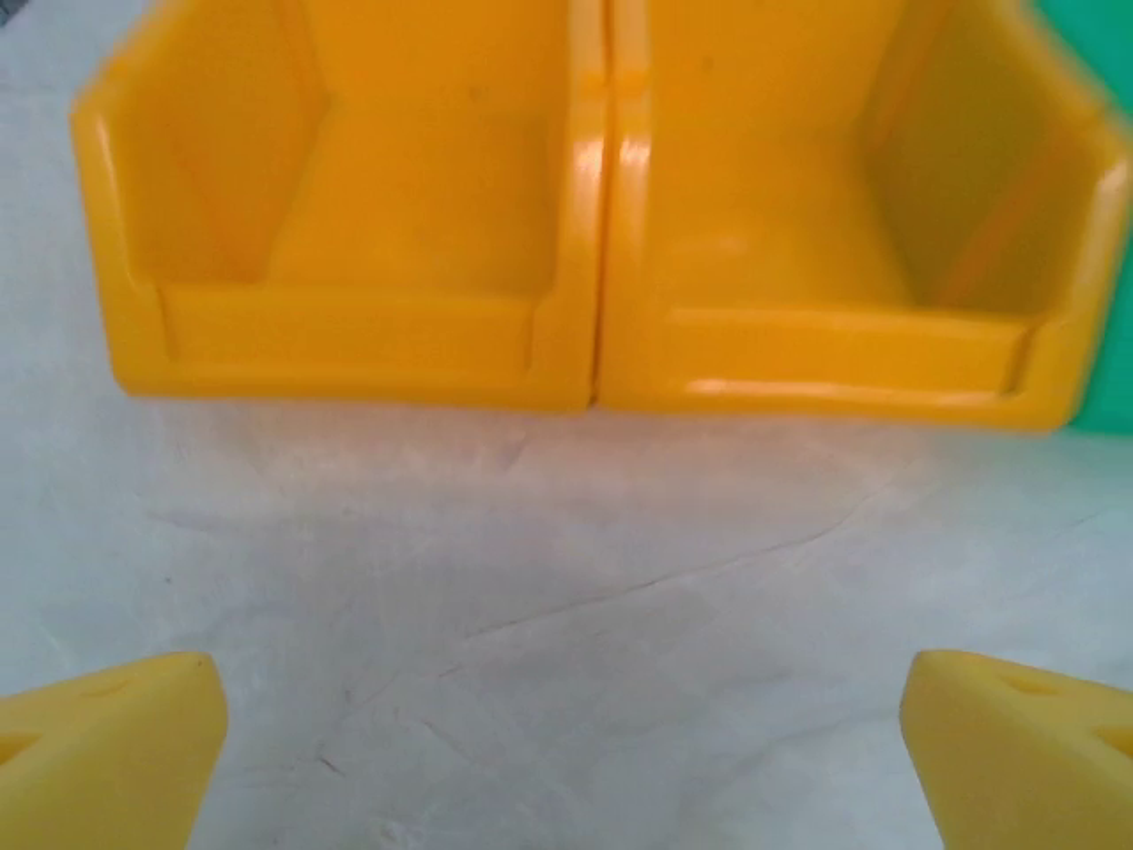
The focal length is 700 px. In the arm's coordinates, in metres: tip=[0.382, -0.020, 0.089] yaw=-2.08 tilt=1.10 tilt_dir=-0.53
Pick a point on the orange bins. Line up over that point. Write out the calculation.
Orange bins: at (353, 335)
Spot straight below the gripper: (544, 789)
Offset right in the image ≈ -0.050 m
Offset up in the image ≈ 0.095 m
Image right, in the arm's axes = (cos(yaw), sin(yaw)) = (cos(-2.08), sin(-2.08)) = (-0.487, -0.873)
Image up, in the arm's axes = (-sin(yaw), cos(yaw)) = (0.873, -0.487)
Move = offset right × image right + offset up × image up = -0.050 × (-0.487, -0.873) + 0.095 × (0.873, -0.487) = (0.107, -0.003) m
New position = tip + move = (0.382, -0.020) + (0.107, -0.003) = (0.489, -0.023) m
Length of the move = √(0.107² + (-0.003)²) = 0.107 m
Lined up to begin with (within 0.02 m)? 0.107 ≥ 0.02, so no
